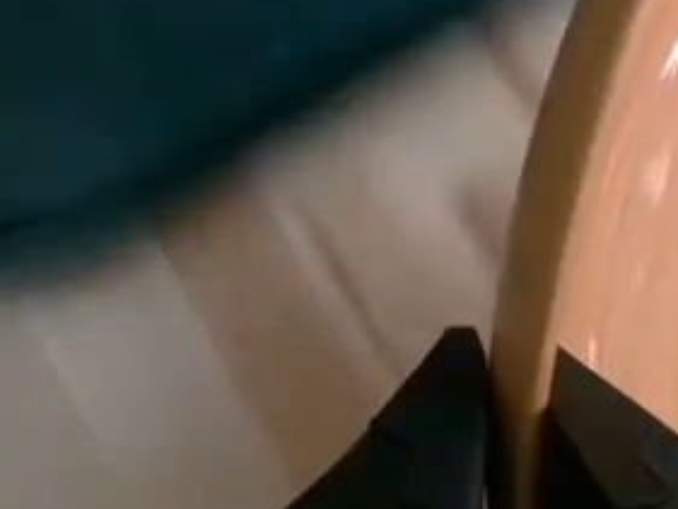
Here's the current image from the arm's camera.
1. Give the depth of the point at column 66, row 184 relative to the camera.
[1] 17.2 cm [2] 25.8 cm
[2] 25.8 cm
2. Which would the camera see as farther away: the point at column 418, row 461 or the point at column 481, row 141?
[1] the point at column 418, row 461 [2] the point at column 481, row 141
[2] the point at column 481, row 141
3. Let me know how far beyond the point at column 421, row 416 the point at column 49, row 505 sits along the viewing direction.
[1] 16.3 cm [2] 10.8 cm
[1] 16.3 cm
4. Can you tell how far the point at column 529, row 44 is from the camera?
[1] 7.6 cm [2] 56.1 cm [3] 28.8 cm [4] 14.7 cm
[3] 28.8 cm
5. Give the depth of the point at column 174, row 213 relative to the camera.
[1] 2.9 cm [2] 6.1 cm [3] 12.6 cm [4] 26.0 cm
[4] 26.0 cm
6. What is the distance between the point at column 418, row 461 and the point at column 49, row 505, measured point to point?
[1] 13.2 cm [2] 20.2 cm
[2] 20.2 cm
